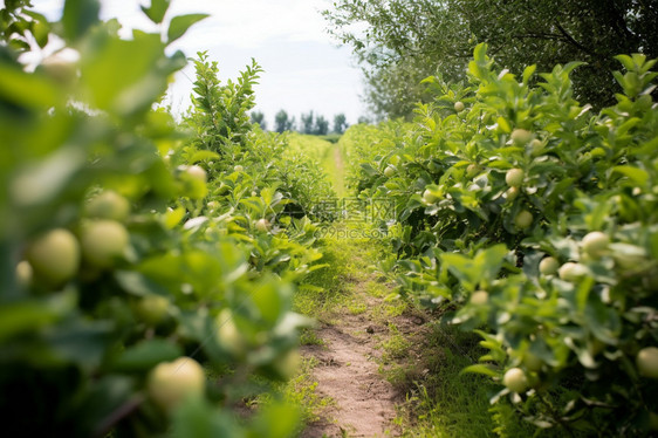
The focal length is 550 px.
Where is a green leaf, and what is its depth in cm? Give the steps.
Location: (148, 355)
Edge pixels: (114, 364), (179, 347)
Apparent size = √((179 − 114)² + (364 − 347)²) = 67 px
True size ≈ 7.3 cm
Distance = focal length × true size / apparent size = 550 × 7.3 / 67 = 59.9 cm
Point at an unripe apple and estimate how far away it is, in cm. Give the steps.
Location: (54, 257)
Edge pixels: (46, 281), (63, 228)
Apparent size = √((63 − 46)² + (281 − 228)²) = 56 px
True size ≈ 5.8 cm
Distance = focal length × true size / apparent size = 550 × 5.8 / 56 = 57.0 cm
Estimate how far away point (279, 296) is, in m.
0.619
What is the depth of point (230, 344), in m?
0.649
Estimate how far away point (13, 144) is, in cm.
46.3
